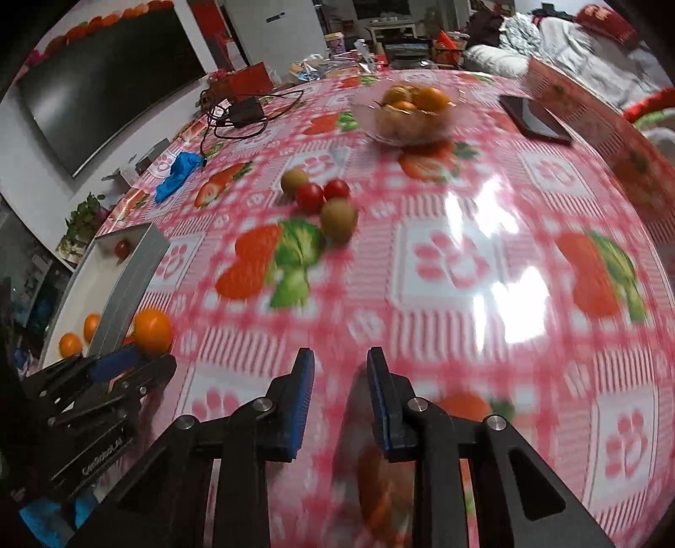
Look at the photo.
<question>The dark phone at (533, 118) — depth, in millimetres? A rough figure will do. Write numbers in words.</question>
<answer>two hundred nineteen millimetres</answer>
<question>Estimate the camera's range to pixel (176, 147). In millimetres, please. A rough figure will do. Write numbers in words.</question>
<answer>four hundred twenty-four millimetres</answer>
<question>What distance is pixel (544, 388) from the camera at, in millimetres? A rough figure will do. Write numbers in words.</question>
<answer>ninety-seven millimetres</answer>
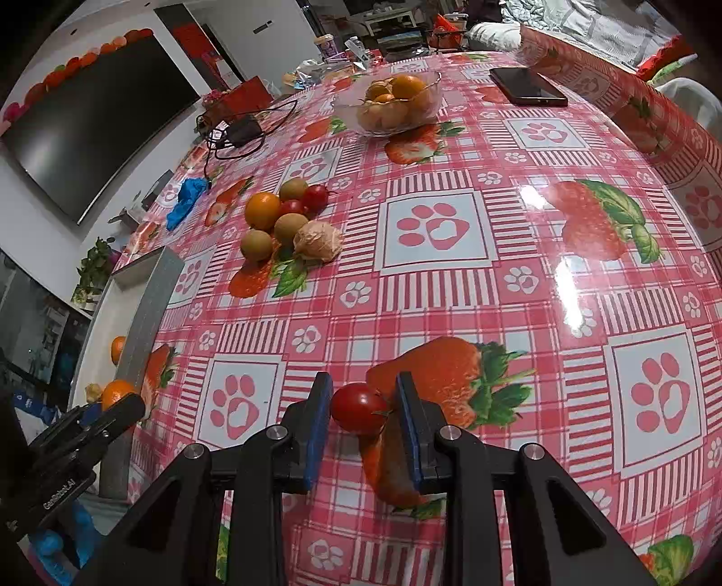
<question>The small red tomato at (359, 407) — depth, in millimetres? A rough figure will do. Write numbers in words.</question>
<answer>one hundred eight millimetres</answer>
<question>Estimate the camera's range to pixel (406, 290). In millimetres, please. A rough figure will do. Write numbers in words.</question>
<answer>one hundred fifty-seven millimetres</answer>
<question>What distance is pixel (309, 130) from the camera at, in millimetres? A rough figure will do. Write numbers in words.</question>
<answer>three hundred forty-three millimetres</answer>
